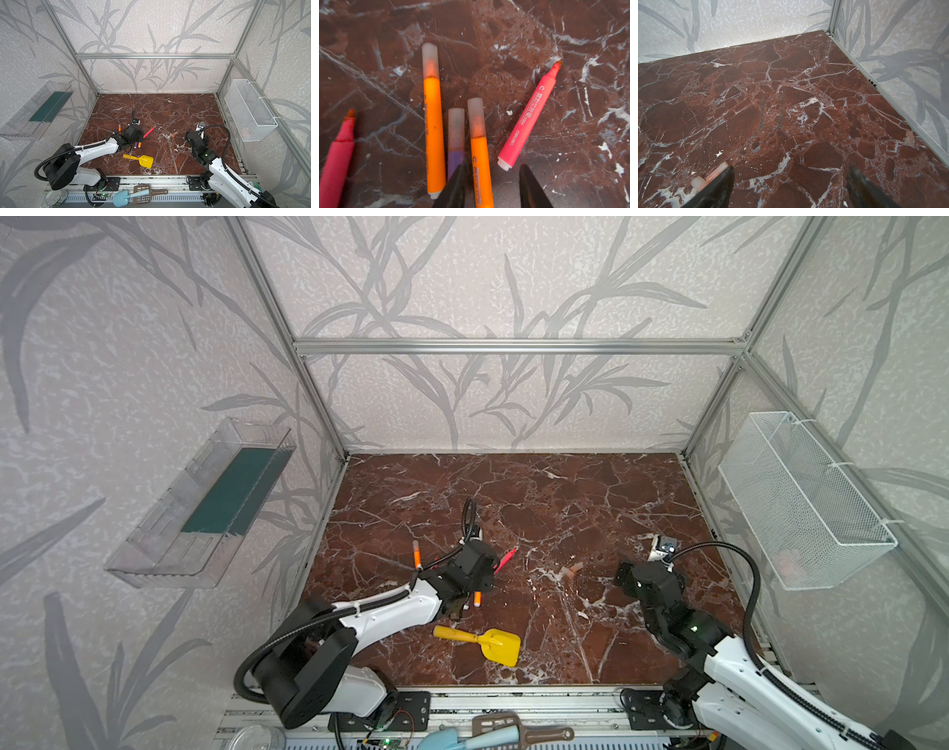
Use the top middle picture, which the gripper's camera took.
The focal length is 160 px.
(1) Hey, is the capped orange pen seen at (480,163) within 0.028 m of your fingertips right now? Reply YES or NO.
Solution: NO
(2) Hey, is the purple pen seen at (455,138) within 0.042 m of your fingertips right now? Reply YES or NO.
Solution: NO
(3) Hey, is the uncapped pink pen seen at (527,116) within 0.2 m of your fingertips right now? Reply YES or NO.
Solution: YES
